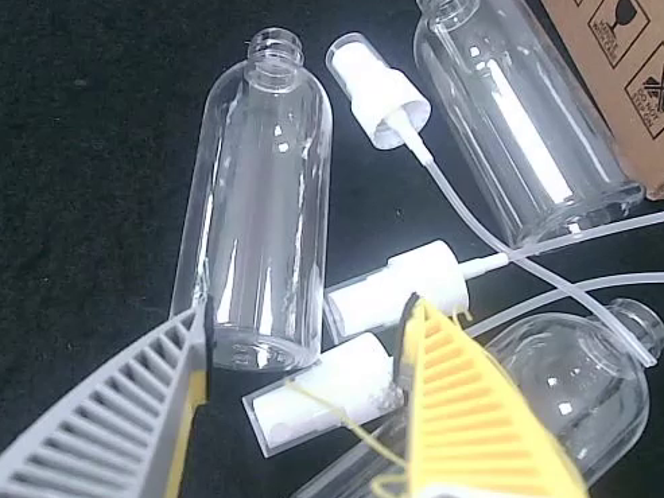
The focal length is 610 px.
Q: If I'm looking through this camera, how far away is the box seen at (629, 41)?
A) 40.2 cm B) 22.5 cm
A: B)
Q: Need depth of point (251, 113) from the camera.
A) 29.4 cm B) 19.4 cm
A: B)
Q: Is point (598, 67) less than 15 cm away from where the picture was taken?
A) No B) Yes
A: A)
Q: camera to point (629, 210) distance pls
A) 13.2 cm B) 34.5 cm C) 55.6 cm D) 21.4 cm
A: D)
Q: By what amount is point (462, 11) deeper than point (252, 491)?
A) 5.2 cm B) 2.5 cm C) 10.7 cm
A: A)
